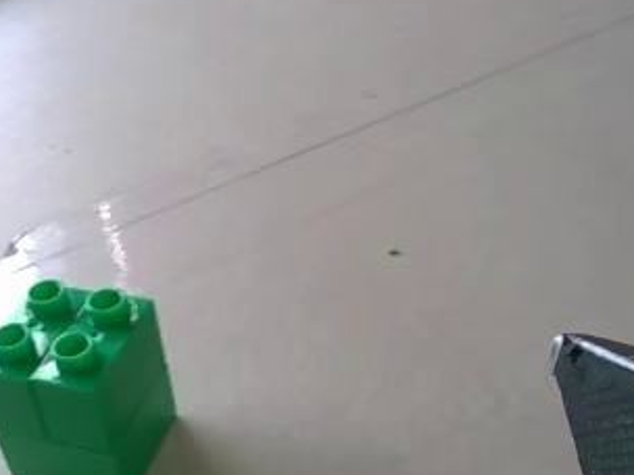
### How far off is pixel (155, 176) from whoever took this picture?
300mm

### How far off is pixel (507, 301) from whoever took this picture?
230mm

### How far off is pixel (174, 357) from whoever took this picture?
215mm

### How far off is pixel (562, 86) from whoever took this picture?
341mm

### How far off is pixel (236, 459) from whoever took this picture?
184mm

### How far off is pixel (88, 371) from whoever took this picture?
157mm

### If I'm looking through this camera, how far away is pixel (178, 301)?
236mm

